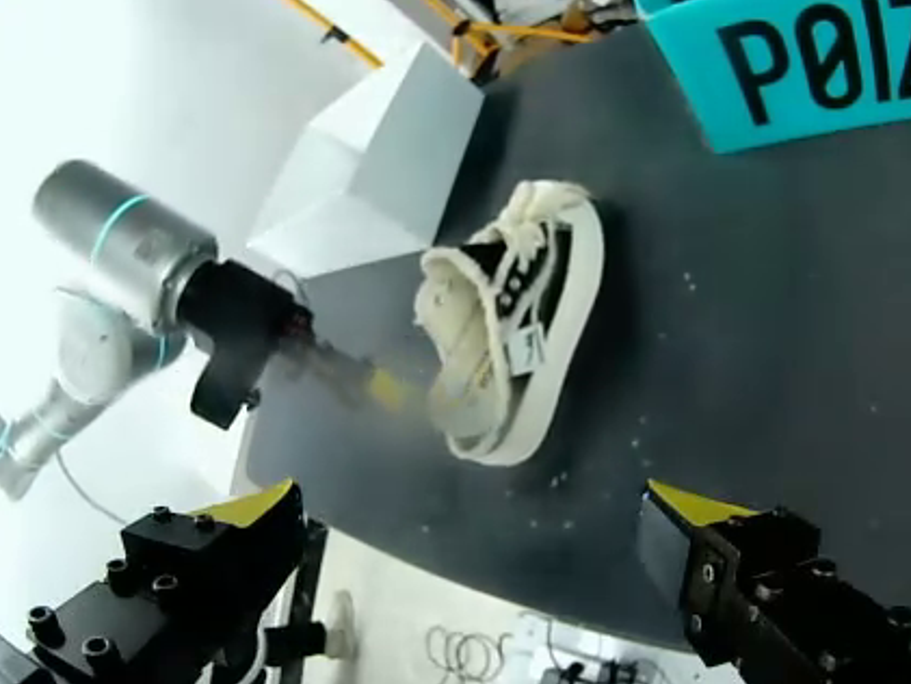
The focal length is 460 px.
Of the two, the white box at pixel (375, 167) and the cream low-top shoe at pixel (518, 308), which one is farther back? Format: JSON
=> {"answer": "white box"}
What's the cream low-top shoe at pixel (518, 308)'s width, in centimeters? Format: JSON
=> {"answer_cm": 14.2}
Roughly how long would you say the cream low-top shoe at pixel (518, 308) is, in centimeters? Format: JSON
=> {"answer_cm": 23.9}
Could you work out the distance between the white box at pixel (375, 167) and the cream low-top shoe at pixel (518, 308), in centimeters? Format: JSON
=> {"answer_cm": 29.6}
